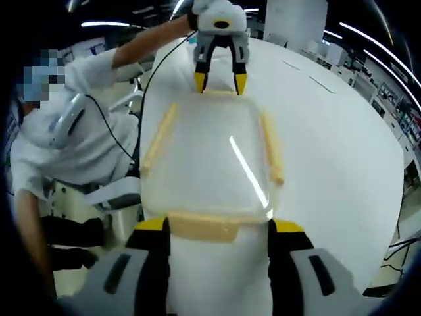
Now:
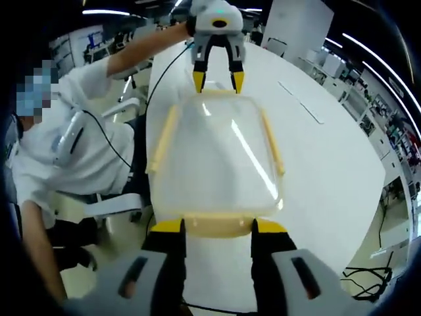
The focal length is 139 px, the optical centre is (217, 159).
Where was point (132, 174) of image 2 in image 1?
[134, 162]
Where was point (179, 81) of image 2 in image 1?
[182, 62]
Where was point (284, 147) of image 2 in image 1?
[301, 106]
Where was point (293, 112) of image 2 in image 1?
[303, 82]
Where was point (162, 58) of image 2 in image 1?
[164, 51]
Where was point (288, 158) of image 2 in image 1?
[308, 116]
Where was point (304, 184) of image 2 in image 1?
[332, 142]
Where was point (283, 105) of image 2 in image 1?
[292, 77]
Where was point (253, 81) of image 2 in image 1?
[257, 60]
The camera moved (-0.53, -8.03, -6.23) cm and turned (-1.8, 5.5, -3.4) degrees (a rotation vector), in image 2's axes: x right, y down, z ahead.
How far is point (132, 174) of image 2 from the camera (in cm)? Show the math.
Same point in image 1: (134, 162)
Lens distortion: too large to triangulate
Depth by eye: about 47.1 cm
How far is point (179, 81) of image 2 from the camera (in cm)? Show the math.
Same point in image 1: (182, 62)
Lens distortion: too large to triangulate
Depth by eye: about 43.2 cm
